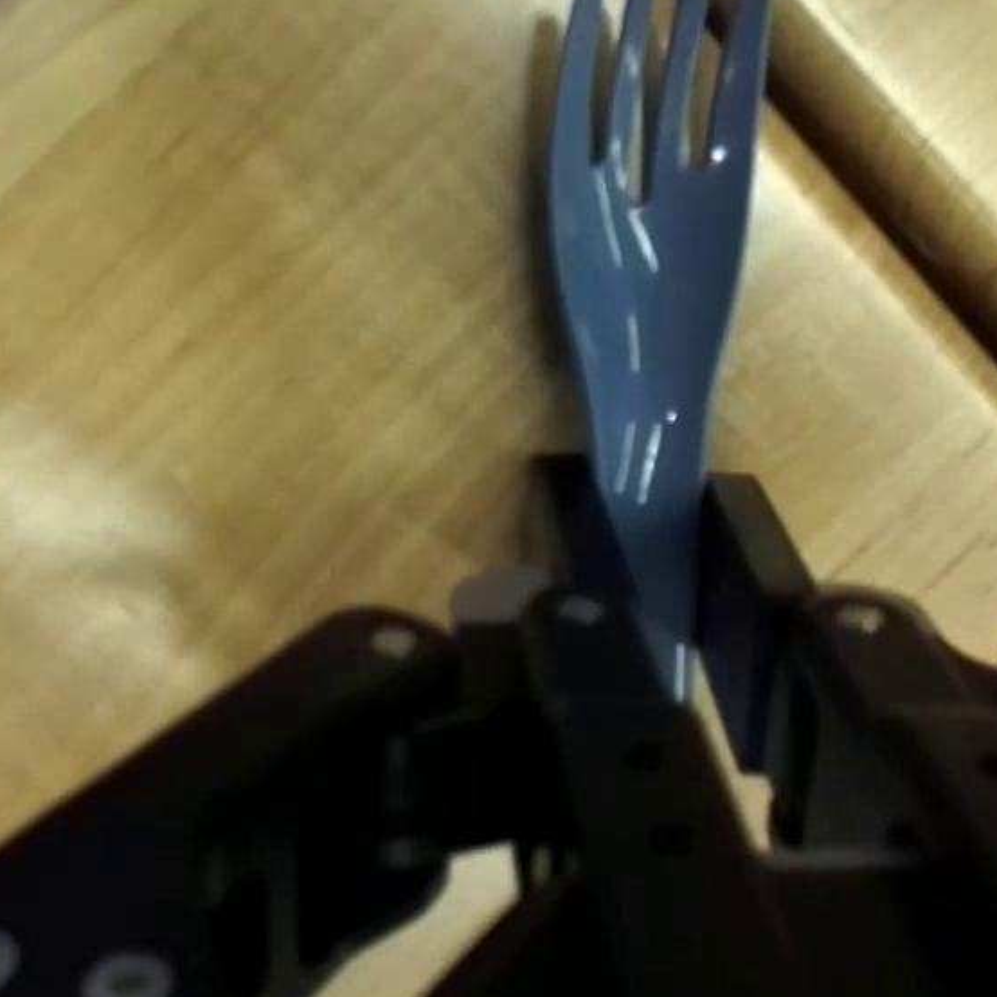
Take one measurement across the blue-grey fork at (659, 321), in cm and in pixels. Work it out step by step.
Physical span ≈ 2.0 cm
Opposite edges: (563, 311), (727, 329)
Apparent span = √((727 − 563)² + (329 − 311)²) = 165 px
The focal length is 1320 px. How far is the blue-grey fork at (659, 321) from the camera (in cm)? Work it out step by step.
Depth = focal length × physical span ÷ apparent span = 1320 × 2.0 ÷ 165 = 16.0 cm
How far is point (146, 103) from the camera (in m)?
0.167
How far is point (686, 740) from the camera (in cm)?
10.1
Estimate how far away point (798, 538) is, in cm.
17.6
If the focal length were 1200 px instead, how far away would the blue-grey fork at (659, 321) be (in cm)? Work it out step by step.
Depth = focal length × physical span ÷ apparent span = 1200 × 2.0 ÷ 165 = 14.5 cm
